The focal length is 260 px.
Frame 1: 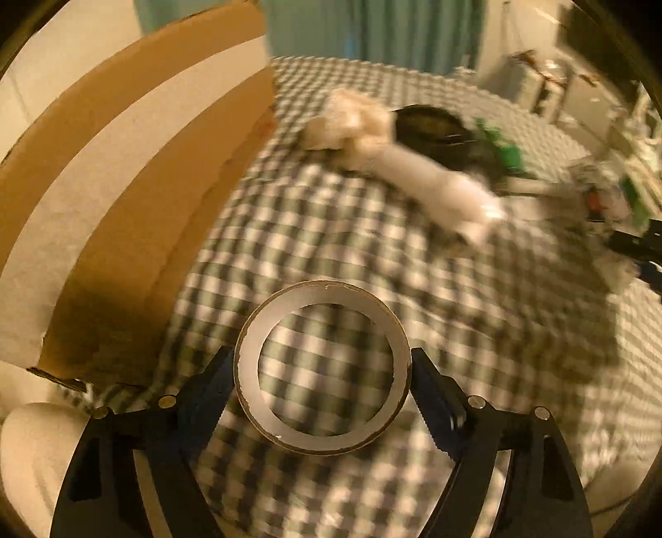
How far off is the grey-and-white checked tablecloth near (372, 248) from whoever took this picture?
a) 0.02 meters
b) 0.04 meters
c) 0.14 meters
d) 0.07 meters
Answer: c
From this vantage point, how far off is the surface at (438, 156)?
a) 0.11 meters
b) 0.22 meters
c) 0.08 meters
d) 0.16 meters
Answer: d
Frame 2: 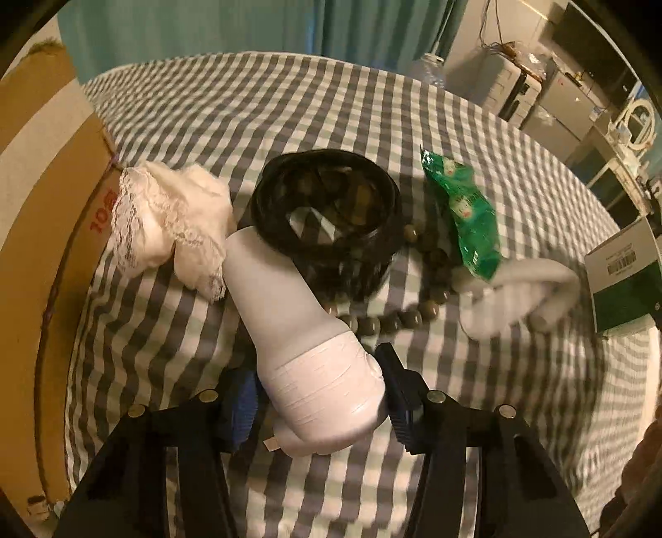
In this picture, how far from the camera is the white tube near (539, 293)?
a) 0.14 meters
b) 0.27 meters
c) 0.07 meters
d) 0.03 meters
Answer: a
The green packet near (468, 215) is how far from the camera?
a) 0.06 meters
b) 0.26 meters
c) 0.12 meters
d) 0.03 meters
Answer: c
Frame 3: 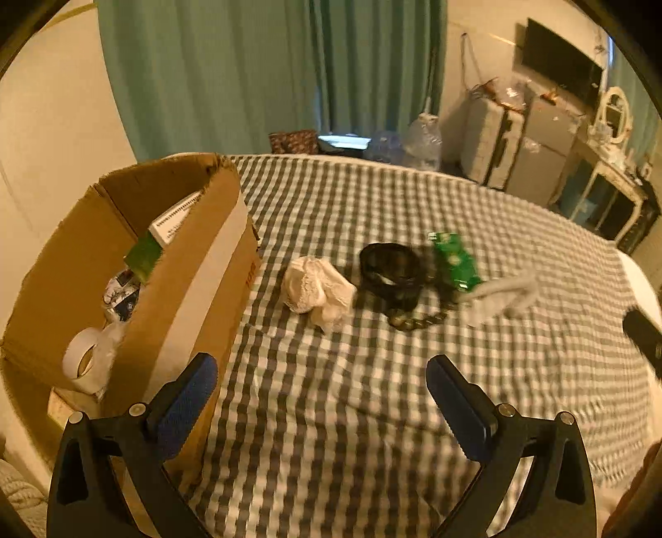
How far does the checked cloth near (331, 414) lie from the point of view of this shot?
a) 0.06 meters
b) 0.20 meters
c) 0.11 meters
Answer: b
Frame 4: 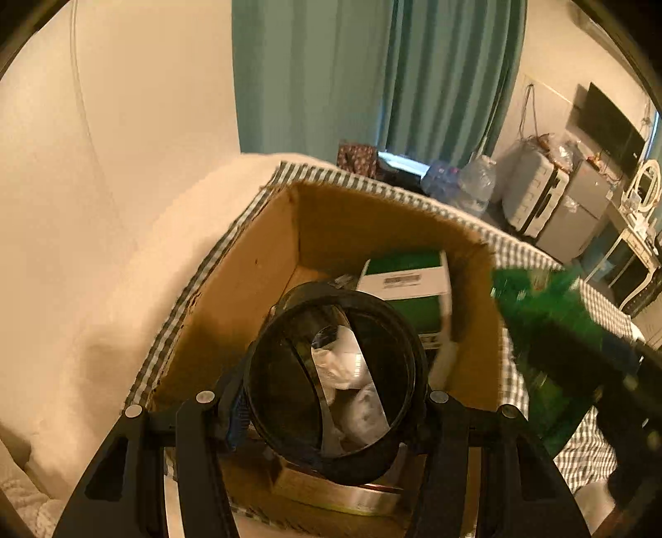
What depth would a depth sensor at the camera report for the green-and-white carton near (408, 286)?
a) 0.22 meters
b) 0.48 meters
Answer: a
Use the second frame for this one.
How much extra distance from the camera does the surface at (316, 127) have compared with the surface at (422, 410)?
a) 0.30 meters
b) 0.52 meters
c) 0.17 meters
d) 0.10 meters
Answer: d
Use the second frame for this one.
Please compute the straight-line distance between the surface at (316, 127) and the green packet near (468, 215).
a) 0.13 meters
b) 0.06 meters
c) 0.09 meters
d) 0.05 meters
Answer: a
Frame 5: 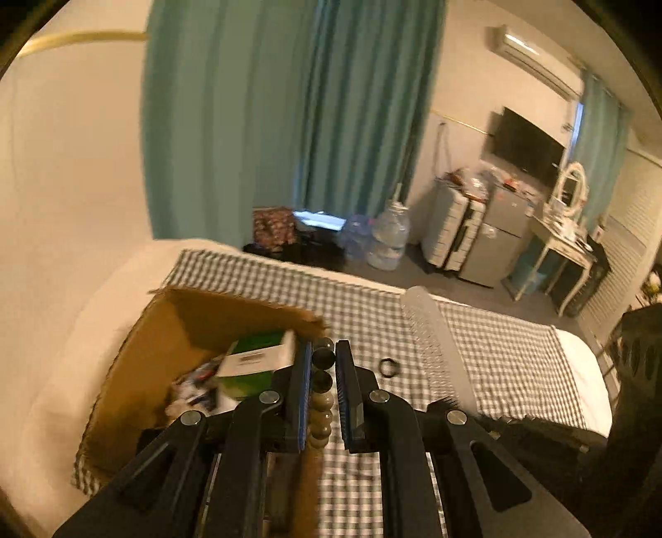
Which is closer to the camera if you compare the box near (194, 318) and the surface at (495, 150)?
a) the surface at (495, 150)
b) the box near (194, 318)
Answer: b
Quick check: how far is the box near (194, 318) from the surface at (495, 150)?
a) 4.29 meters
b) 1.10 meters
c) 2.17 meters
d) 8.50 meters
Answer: c
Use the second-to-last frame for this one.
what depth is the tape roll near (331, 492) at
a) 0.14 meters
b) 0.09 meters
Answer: a
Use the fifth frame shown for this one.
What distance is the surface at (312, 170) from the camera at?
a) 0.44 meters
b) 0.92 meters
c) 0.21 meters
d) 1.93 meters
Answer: d
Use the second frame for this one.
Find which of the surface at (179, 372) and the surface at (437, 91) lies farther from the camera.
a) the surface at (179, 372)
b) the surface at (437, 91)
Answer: b
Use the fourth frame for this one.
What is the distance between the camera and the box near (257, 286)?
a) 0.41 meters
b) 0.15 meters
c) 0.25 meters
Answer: c
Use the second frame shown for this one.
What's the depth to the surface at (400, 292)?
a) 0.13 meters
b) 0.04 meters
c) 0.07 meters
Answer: a
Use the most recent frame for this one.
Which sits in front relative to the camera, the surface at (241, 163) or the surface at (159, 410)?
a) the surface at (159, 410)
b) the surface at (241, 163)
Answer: a
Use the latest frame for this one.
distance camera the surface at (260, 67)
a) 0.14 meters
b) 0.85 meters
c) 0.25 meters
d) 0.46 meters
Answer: b
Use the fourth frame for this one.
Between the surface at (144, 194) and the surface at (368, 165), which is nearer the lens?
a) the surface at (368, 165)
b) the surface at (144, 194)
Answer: b
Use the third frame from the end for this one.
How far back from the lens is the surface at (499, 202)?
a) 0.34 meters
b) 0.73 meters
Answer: a
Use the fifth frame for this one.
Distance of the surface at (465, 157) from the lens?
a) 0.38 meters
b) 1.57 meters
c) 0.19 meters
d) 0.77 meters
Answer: b
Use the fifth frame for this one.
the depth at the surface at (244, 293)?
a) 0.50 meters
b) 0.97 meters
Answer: a
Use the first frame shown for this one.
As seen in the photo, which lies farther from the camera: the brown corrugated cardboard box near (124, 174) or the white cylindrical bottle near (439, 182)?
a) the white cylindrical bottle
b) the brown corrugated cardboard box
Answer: a
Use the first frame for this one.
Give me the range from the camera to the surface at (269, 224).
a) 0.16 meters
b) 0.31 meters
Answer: a
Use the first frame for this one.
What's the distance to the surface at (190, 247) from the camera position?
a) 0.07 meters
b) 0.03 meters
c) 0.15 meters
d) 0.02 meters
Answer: c
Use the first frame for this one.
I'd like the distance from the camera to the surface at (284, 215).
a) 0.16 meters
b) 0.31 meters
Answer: a
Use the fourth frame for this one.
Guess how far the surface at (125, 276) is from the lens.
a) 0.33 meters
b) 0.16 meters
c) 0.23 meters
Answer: a
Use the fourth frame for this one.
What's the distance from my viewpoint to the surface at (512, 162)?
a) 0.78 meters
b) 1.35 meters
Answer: b
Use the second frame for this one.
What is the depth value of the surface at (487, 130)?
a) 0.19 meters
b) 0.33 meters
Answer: a
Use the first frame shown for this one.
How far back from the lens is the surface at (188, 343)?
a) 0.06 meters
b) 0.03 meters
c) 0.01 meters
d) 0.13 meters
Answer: d
